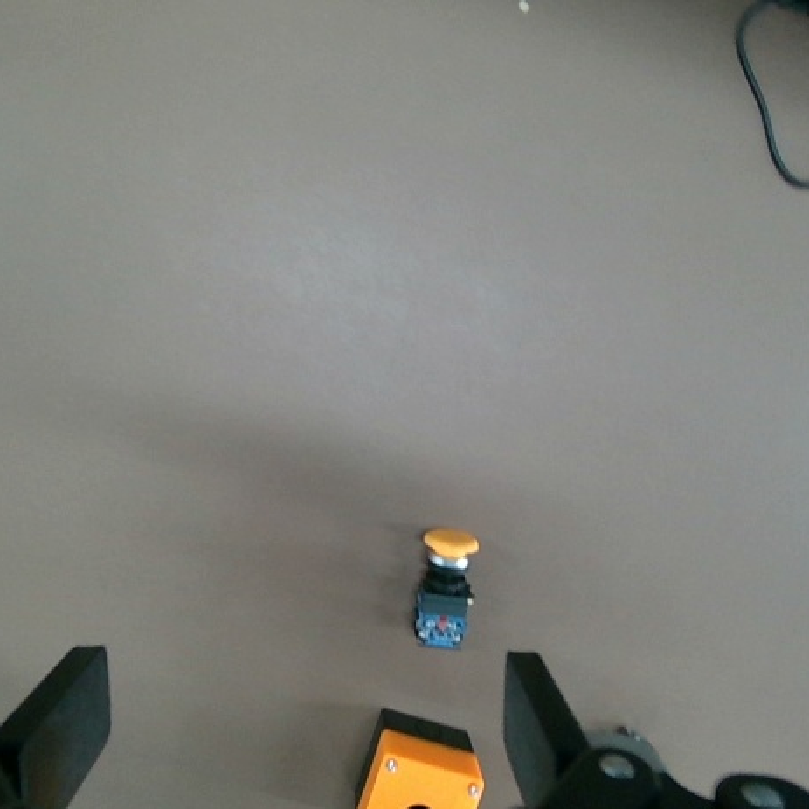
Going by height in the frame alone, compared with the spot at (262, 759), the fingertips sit higher.
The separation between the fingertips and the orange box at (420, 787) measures 35.3cm.
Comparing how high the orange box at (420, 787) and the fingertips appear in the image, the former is lower.
